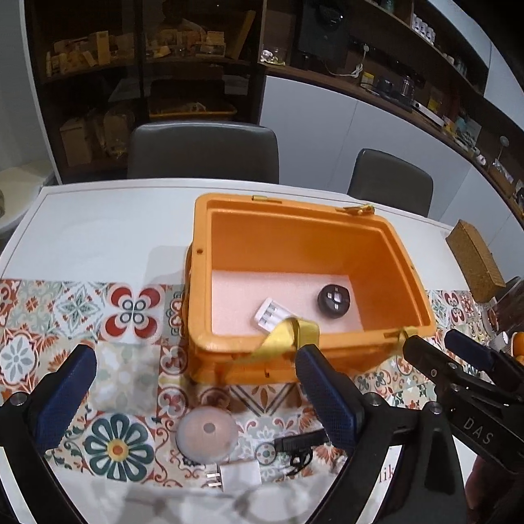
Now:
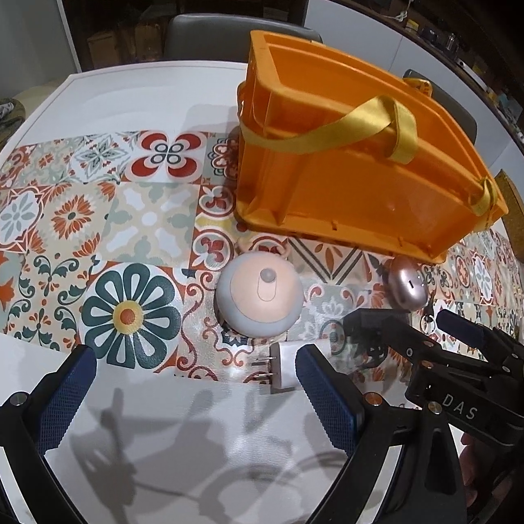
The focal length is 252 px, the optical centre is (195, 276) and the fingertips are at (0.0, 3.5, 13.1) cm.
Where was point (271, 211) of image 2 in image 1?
[215, 372]
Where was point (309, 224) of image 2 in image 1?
[245, 377]
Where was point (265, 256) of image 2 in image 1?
[208, 411]
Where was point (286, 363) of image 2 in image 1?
[226, 478]
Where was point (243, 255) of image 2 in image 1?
[193, 411]
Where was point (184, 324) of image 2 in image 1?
[156, 454]
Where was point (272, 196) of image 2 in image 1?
[213, 367]
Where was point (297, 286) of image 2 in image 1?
[232, 429]
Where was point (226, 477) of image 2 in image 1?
out of view
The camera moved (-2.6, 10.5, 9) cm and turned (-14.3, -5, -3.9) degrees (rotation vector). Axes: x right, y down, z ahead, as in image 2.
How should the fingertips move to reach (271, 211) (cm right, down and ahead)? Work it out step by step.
Same point in image 1: (215, 372)
Lens distortion: too large to triangulate
Depth ≈ 22.6 cm
Right of the camera ≈ 7.2 cm
Down from the camera ≈ -6.2 cm
Offset = (right, down, depth) - fingertips = (7.2, -6.2, 22.6) - (0.0, 3.5, 13.1) = (7.2, -9.7, 9.5) cm
If I closed now, would that point be between the fingertips? no
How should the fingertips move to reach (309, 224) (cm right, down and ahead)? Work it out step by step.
Same point in image 1: (245, 377)
Lens distortion: too large to triangulate
Depth ≈ 22.2 cm
Right of the camera ≈ 11.0 cm
Down from the camera ≈ -5.0 cm
Offset = (right, down, depth) - fingertips = (11.0, -5.0, 22.2) - (0.0, 3.5, 13.1) = (11.0, -8.5, 9.1) cm
If I closed now, would that point be between the fingertips? no
